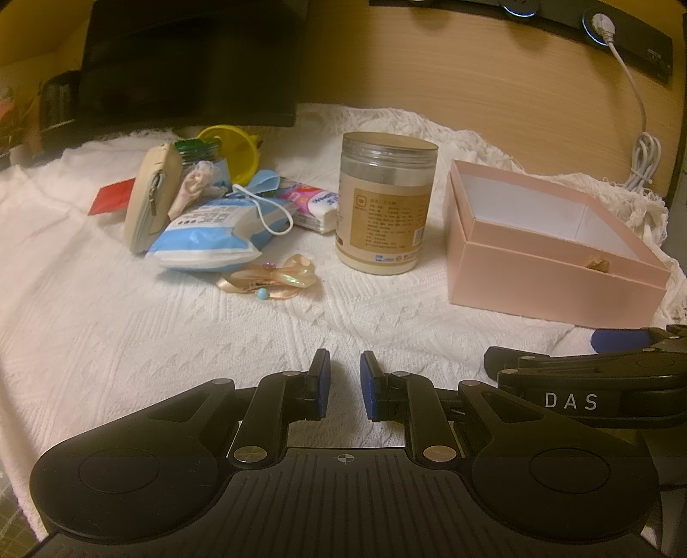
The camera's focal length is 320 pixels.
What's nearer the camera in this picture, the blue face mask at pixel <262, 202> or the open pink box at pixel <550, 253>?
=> the open pink box
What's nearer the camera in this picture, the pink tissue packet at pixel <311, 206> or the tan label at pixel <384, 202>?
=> the tan label
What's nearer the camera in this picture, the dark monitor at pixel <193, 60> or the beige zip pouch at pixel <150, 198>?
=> the beige zip pouch
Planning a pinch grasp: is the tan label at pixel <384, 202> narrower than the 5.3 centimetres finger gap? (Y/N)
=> N
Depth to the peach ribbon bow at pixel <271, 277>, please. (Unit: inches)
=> 8.6 inches
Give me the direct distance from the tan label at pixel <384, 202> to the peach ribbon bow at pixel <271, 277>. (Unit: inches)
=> 3.7 inches
